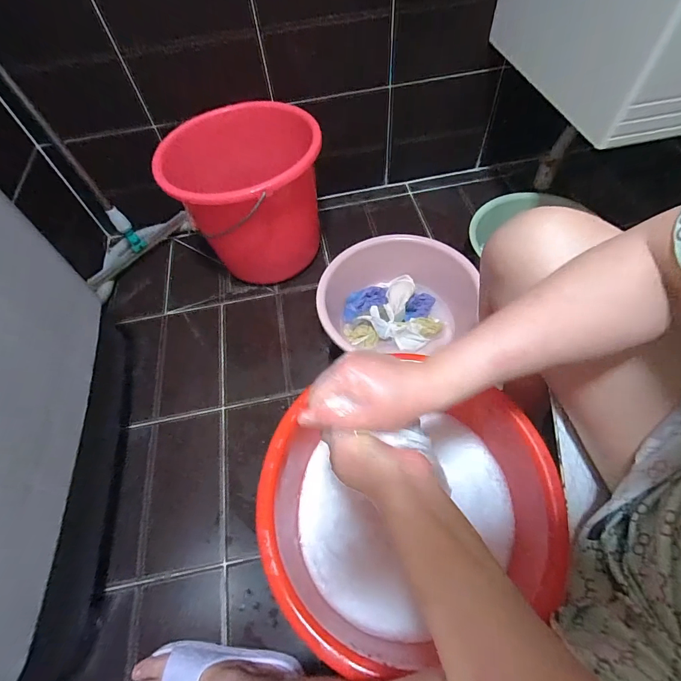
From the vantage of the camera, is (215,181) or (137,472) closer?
(137,472)

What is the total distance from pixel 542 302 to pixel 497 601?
22.6 centimetres

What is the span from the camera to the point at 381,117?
99.5 cm

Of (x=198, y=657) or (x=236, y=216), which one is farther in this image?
(x=236, y=216)

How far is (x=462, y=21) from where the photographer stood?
3.008ft

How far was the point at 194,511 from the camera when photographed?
29.36 inches

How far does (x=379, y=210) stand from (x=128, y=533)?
104.7cm

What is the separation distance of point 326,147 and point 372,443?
991 mm

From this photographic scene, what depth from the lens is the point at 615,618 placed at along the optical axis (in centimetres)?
35.3

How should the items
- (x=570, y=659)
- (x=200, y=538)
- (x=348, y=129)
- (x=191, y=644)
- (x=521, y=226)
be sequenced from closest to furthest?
(x=570, y=659) → (x=521, y=226) → (x=191, y=644) → (x=200, y=538) → (x=348, y=129)

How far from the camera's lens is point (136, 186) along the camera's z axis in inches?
41.77

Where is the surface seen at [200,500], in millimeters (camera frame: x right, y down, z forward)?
(-290, 332, 760)

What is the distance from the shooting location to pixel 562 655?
21.9cm

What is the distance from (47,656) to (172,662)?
18.9 centimetres

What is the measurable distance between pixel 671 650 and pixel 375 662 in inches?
9.75

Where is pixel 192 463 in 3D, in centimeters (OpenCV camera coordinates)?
(-32.2, 26.7, 79.6)

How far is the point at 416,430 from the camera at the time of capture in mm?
346

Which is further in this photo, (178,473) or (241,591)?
(178,473)

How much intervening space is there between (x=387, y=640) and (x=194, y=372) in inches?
30.45

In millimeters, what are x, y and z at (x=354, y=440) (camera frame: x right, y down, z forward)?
(11, 84, 309)

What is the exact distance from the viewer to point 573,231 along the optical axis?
0.379 meters

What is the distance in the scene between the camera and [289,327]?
2.994ft

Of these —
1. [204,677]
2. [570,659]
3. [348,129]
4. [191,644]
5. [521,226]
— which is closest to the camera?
[570,659]
